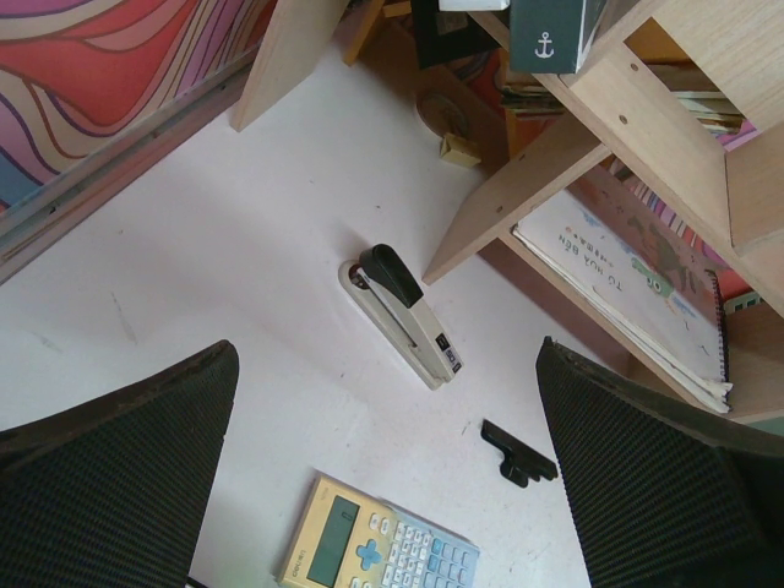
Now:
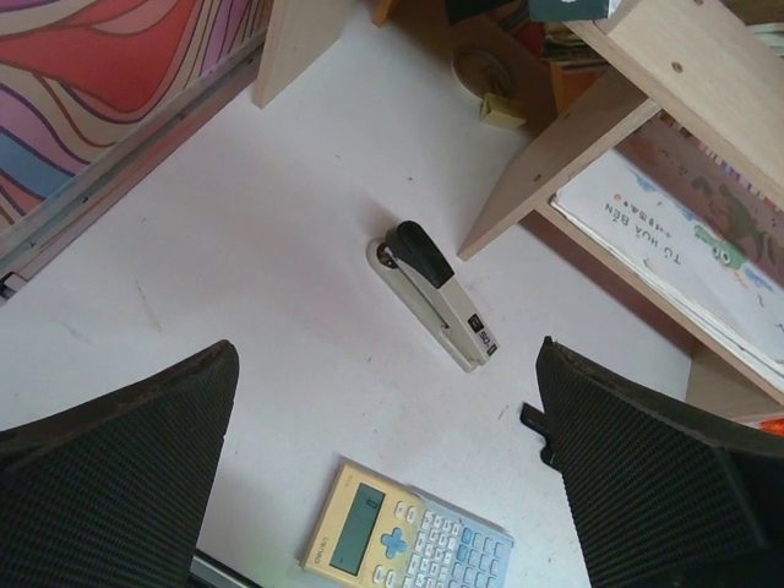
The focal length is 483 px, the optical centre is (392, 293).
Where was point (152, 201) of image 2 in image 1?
[130, 214]
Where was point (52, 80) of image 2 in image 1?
[39, 88]
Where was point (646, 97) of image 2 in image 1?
[598, 142]
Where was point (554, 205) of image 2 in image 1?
[516, 233]
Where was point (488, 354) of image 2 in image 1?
[453, 371]
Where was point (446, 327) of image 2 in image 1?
[414, 346]
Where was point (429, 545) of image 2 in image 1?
[402, 556]
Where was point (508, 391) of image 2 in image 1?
[470, 408]
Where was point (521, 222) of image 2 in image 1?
[480, 251]
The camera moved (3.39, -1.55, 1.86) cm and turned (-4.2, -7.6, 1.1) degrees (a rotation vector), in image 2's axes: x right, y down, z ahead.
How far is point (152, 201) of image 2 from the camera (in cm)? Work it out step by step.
In image 1: (130, 214)
Lens distortion: small
Without the rotation = (130, 214) rotated by (4.2, 7.6, -1.1) degrees = (203, 187)
Shift in x = 203 - 152 = 51 px
Pixels from centre = 203 - 392 = -189 px
Depth = (focal length * move right - pixels from centre * move ahead) / shift = (483 * 3.39 - (-189) * 1.86) / 51 = (1637.37 - (-351.54)) / 51 = 1988.91 / 51 = 39.0 cm
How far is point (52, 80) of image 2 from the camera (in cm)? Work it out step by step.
In image 1: (39, 88)
Lens distortion: small
Without the rotation = (39, 88) rotated by (4.2, 7.6, -1.1) degrees = (116, 70)
Shift in x = 116 - 52 = 64 px
Pixels from centre = 116 - 392 = -276 px
Depth = (focal length * move right - pixels from centre * move ahead) / shift = (483 * 3.39 - (-276) * 1.86) / 64 = (1637.37 - (-513.36)) / 64 = 2150.73 / 64 = 33.6 cm
